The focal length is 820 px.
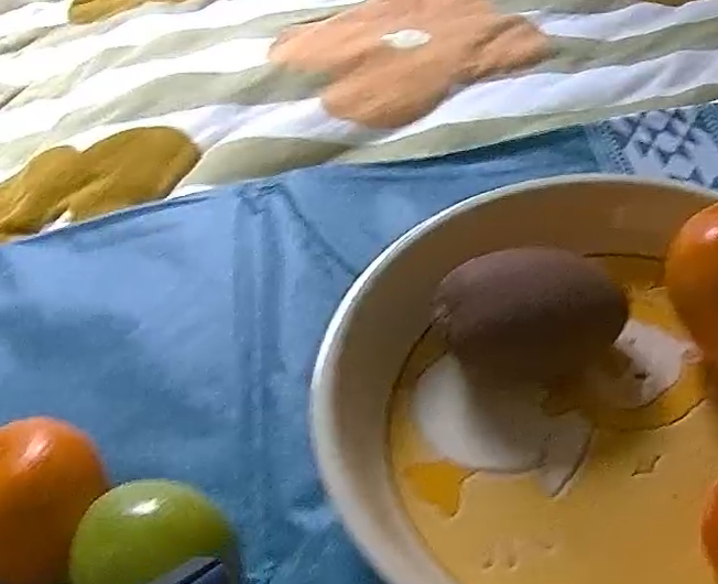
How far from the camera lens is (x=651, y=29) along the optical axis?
832 millimetres

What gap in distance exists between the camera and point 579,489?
25.0 centimetres

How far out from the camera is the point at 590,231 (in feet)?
1.037

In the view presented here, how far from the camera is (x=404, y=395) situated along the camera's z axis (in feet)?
0.933

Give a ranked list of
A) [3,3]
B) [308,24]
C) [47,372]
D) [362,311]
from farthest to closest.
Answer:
[3,3] > [308,24] > [47,372] > [362,311]

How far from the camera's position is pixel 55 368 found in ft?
1.085

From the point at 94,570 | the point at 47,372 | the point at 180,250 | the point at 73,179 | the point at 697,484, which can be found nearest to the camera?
the point at 94,570

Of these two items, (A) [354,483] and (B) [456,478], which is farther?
(B) [456,478]

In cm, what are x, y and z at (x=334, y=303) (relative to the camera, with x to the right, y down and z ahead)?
(-1.0, 0.5, 33.1)

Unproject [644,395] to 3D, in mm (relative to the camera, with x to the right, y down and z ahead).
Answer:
(99, 35, 271)

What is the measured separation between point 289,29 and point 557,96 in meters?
0.331

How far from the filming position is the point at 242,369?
31.3 cm

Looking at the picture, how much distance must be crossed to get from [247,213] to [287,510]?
16.3cm

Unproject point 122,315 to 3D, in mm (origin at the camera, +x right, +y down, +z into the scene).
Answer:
(-103, 9, 346)

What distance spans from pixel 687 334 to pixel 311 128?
542 mm

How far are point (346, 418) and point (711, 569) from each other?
12.2 centimetres

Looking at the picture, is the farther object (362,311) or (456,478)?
(362,311)

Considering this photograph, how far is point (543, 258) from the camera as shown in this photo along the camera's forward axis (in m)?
0.275

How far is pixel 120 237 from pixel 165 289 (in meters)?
0.050

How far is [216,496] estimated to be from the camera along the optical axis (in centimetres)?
27.3

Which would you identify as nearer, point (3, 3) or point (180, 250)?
point (180, 250)

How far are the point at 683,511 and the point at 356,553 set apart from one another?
0.341ft

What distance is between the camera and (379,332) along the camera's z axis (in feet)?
0.938
